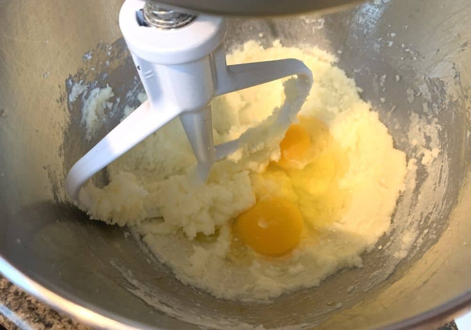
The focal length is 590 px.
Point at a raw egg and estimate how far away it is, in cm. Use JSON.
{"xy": [271, 226], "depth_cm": 33.2}
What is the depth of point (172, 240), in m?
0.33
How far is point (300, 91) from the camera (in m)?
0.34
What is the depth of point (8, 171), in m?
0.28
